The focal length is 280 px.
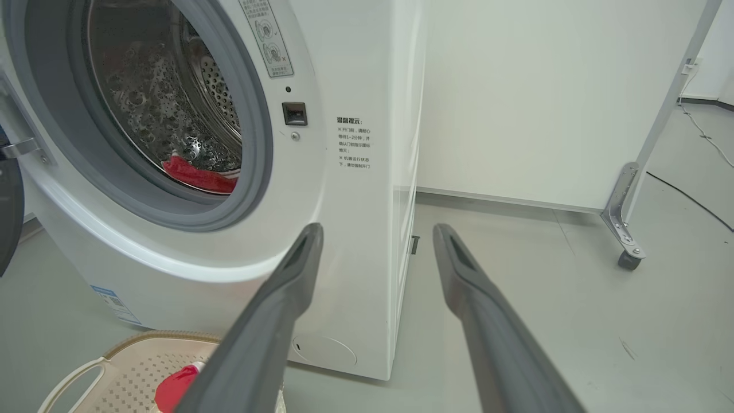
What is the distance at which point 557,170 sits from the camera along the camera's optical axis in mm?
749

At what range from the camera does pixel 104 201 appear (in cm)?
38.5

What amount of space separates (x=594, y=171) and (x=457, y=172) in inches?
13.55

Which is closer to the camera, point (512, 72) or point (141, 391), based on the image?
point (141, 391)

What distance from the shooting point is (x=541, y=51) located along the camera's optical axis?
605 mm

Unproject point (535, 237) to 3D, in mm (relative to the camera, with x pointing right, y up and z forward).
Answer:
(487, -97, 798)

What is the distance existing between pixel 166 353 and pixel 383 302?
0.357 metres

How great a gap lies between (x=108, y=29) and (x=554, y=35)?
0.791m

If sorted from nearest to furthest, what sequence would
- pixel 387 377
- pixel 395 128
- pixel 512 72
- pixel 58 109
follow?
pixel 395 128 → pixel 58 109 → pixel 387 377 → pixel 512 72

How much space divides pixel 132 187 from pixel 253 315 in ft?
1.390

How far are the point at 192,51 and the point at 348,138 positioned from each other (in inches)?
22.40

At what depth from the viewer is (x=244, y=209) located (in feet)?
1.067

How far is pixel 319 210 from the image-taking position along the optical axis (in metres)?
0.284

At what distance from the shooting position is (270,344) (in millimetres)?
63

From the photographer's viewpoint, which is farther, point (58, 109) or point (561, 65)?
point (561, 65)

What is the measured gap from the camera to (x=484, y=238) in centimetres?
80.3

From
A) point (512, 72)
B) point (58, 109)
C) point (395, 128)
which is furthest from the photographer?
point (512, 72)

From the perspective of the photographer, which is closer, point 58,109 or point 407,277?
point 58,109

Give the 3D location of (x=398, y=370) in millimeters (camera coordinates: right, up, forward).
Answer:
(61, -296, 498)

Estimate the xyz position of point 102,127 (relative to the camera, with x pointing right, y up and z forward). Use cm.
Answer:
(-35.4, 10.3, 37.5)

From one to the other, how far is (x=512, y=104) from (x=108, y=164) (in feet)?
2.594

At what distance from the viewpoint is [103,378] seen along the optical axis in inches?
14.74

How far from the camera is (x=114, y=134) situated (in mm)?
390
